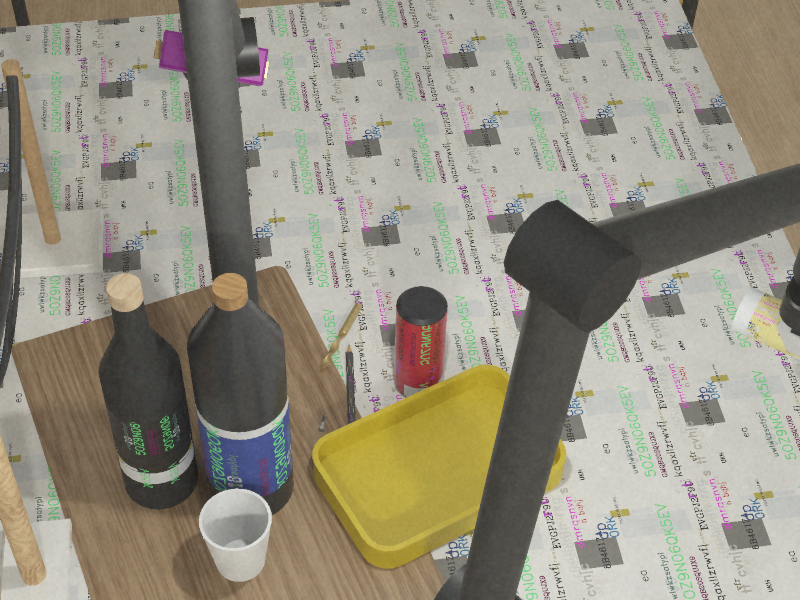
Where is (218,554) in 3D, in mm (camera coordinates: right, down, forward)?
(-172, 241, 1331)

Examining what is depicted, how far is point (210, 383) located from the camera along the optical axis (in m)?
1.258

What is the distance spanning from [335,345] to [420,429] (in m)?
0.145

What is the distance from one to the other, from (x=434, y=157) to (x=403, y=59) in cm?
19.4

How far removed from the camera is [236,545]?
140.0 cm

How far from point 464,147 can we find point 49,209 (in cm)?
52.4

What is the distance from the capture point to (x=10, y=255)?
135.4 cm

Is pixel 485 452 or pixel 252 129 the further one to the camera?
pixel 252 129

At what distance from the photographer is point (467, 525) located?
1.409 meters

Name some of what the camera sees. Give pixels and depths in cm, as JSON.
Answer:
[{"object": "bottle", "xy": [146, 403], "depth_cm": 129.6}]

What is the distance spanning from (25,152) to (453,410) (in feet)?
1.785

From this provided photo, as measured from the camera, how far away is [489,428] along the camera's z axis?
4.922ft

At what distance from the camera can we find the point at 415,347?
1456mm

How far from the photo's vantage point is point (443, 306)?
1.440m

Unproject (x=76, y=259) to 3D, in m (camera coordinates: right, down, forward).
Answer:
(-0.375, -0.047, 1.632)

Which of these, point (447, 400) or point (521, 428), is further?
point (447, 400)

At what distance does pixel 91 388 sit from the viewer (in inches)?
60.17

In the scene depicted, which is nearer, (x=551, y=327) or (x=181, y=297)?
(x=551, y=327)
